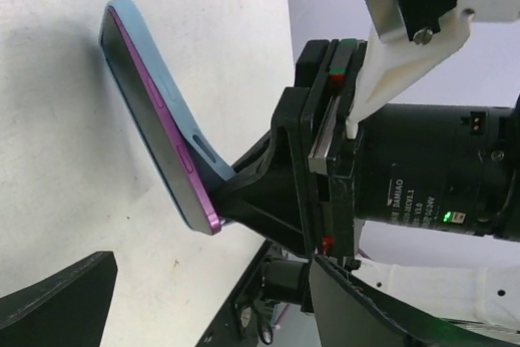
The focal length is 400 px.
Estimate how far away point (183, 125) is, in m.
0.24
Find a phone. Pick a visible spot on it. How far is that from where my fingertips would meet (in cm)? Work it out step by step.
Where the fingertips would meet: at (211, 263), depth: about 14.9 cm
Phone: at (151, 115), depth: about 24.8 cm
Forward = object depth - fingertip depth = 24.8 - 14.9 = 9.9 cm
Right of the fingertips: about -4.1 cm
Down from the fingertips: about -8.1 cm
Total distance = sqrt(forward^2 + right^2 + down^2) = sqrt(9.9^2 + (-4.1)^2 + (-8.1)^2) = 13.4 cm
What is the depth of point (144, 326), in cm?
34.6
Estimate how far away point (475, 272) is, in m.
0.44
